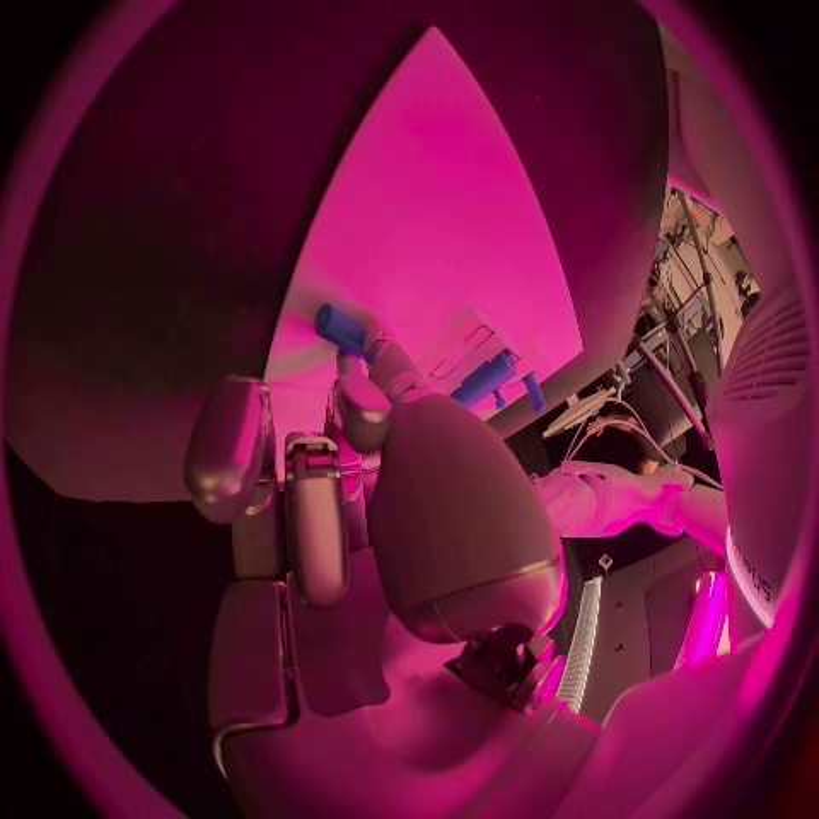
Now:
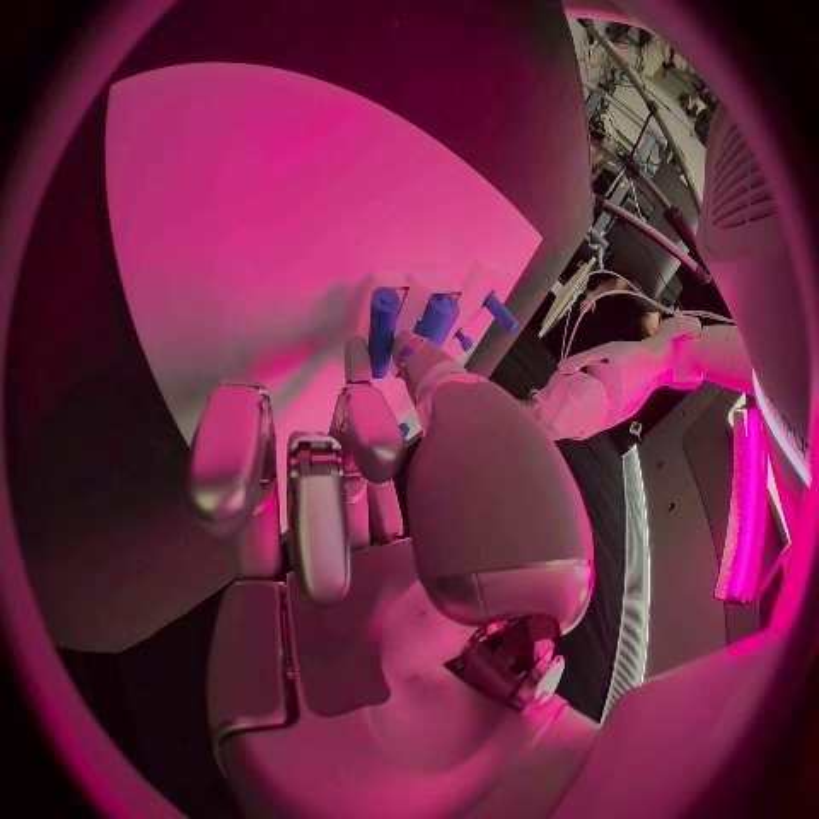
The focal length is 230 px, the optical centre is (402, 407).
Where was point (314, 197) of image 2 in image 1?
[477, 229]
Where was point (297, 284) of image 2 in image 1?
[432, 278]
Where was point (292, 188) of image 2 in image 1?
[470, 213]
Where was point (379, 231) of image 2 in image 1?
[494, 280]
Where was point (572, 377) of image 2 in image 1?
[570, 478]
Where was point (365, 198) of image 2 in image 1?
[499, 253]
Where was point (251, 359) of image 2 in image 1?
[369, 308]
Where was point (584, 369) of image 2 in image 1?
[582, 476]
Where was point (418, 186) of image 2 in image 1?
[529, 265]
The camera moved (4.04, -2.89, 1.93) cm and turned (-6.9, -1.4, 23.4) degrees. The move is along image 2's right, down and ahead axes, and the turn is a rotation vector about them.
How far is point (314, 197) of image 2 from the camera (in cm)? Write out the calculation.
Same point in image 1: (477, 229)
Lens distortion: too large to triangulate
Depth: about 7.2 cm
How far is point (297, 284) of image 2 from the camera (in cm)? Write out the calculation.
Same point in image 1: (432, 278)
Lens distortion: too large to triangulate
Depth: about 9.3 cm
